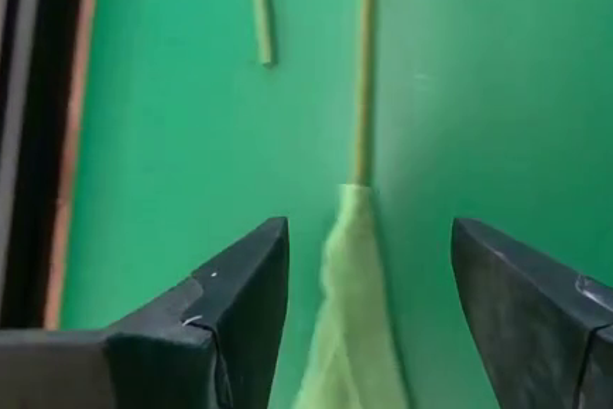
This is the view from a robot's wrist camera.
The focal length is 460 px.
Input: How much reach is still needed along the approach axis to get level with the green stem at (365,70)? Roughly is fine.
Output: Along the gripper's pointing direction, the green stem at (365,70) lies ahead of the fingertips by 5 centimetres.
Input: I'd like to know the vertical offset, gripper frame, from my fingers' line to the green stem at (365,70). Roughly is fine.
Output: The TCP, moving up or down in the tool frame to center on the green stem at (365,70), needs to go 3 centimetres up.
